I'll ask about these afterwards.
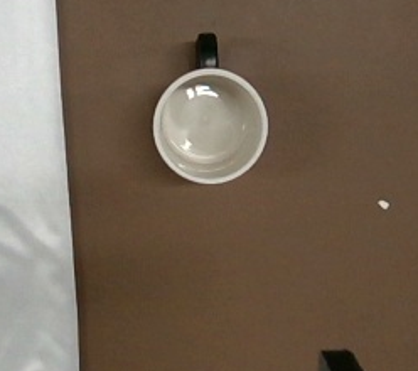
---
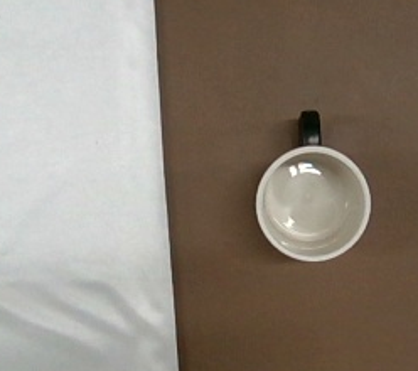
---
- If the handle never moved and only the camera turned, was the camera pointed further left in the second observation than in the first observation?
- yes
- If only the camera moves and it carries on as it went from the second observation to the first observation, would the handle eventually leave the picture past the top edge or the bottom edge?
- the top edge
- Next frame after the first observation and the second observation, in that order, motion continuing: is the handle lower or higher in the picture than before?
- lower
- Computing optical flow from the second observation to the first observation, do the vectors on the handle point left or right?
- left
